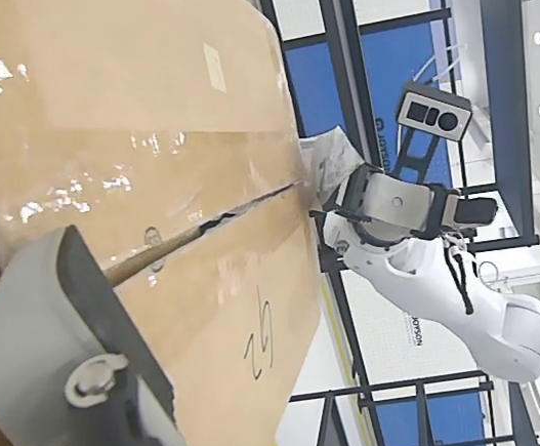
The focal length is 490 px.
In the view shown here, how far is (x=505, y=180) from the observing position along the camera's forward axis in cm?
109.4

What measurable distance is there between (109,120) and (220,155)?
0.085 meters

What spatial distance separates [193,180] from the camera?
0.200m

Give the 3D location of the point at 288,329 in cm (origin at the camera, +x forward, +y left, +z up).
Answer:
(31.3, -1.1, -6.7)

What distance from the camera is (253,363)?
244mm

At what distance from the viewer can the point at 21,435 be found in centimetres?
8.8

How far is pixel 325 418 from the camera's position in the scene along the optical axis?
1635mm

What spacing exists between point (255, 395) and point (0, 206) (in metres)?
0.164

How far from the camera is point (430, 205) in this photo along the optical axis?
1.259 feet

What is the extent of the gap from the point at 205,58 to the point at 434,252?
0.348 meters

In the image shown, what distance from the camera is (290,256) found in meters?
0.337

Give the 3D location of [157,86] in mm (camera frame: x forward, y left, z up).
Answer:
(183, 38, 47)

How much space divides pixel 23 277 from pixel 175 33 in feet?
0.458

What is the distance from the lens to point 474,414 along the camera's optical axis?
3.495 metres

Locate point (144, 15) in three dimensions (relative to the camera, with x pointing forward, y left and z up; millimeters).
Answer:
(183, 42, 71)

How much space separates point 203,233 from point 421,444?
159.4cm

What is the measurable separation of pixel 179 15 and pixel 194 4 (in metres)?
0.022

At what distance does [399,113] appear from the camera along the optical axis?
426 mm
